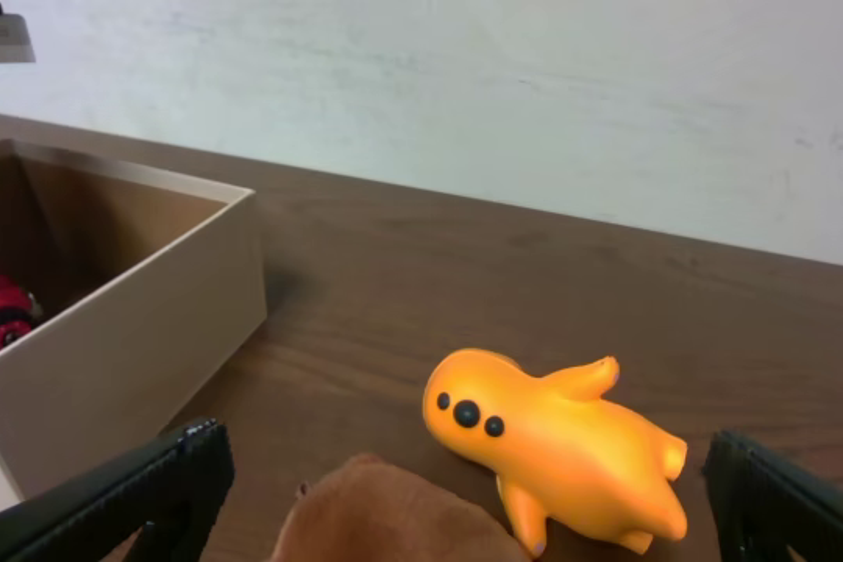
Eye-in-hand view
Suppose the red toy at pixel (5,311) is dragged straight away from the orange toy at pixel (581,458). Which way does it move in the camera's view, right or left?
Left

An arrow in the image starts at the brown soft toy at pixel (372,515) and ends at the red toy at pixel (5,311). Ignoring vertical movement, which way does it point, right or left?
Left

If this image were projected onto a see-through screen, is the orange toy at pixel (581,458) on the left or right for viewers on the projector's side?
Right

Suppose one were moved onto the camera's line of sight to the other, both keeping their distances. Which of the red toy at pixel (5,311) or the brown soft toy at pixel (372,515) would do the blocking?
The brown soft toy

A rope from the camera is just long enough to reach the brown soft toy at pixel (372,515). Would it reach the red toy at pixel (5,311) too?
No

